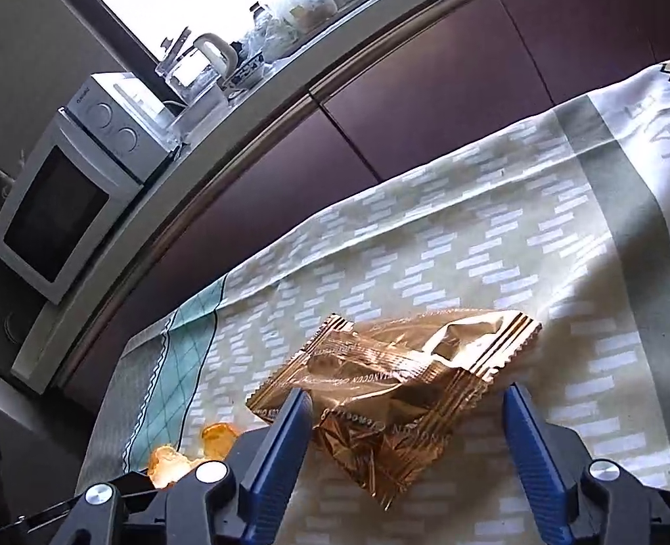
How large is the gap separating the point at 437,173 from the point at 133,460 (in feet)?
1.025

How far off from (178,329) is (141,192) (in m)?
0.465

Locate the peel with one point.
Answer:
[167, 467]

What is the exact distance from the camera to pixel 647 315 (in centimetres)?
10.1

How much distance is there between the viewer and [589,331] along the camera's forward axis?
11.2 cm

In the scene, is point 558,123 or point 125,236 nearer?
point 558,123

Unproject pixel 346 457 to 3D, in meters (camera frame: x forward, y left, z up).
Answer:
(0.123, -0.002, -0.061)

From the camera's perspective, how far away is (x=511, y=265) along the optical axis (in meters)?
0.156

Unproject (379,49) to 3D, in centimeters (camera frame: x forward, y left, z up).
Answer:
(51.2, -5.1, 31.9)

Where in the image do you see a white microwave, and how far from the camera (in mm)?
(73, 194), 676 mm

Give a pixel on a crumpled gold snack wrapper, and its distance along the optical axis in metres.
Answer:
[403,384], 0.120 metres

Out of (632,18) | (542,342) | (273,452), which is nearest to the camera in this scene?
(273,452)

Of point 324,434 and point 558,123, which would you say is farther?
point 558,123

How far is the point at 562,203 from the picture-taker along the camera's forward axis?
6.12 inches

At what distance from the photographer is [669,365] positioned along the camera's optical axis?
87mm

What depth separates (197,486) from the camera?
0.247 ft

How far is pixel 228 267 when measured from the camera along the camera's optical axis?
62.1cm

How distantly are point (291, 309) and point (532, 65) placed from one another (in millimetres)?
597

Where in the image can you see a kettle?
(205, 64)

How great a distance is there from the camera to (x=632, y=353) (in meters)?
0.099
